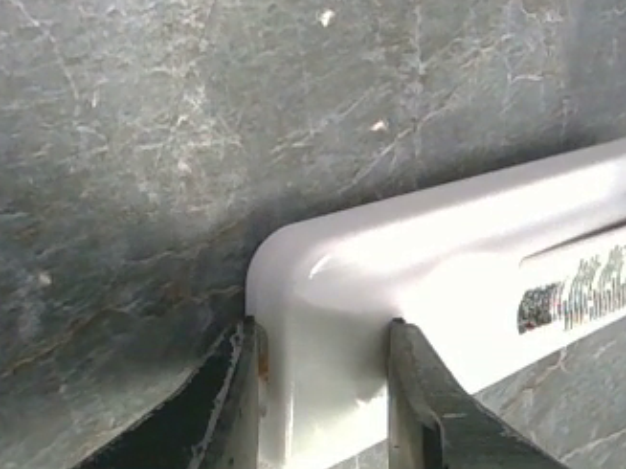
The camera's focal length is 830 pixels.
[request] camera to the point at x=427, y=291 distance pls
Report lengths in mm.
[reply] 157 mm
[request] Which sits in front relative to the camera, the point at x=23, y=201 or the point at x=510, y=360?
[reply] The point at x=23, y=201
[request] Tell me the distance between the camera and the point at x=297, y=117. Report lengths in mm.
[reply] 145 mm
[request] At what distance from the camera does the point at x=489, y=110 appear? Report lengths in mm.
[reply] 183 mm
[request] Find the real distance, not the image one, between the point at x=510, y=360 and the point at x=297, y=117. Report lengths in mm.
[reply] 75 mm
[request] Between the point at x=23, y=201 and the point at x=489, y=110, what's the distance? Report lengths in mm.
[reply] 106 mm
